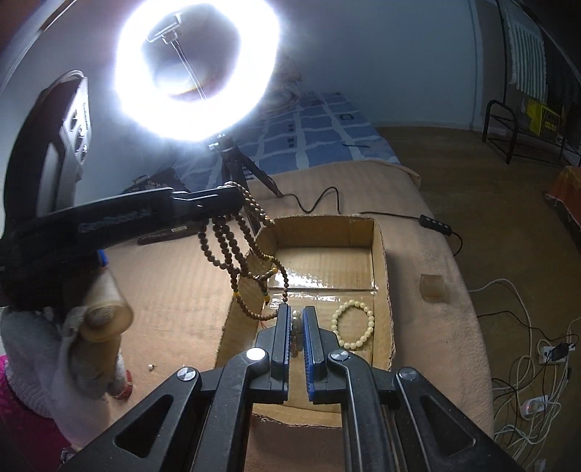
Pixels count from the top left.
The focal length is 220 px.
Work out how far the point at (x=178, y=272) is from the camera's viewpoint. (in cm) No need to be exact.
Close to 41 centimetres.
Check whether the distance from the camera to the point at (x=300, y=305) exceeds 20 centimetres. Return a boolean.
True
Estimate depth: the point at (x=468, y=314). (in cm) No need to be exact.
It's 24 centimetres away.
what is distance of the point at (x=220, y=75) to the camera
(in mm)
It's 220 millimetres away.
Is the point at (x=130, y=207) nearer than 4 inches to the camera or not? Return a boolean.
True
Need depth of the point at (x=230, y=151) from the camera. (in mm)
The depth is 329 millimetres.
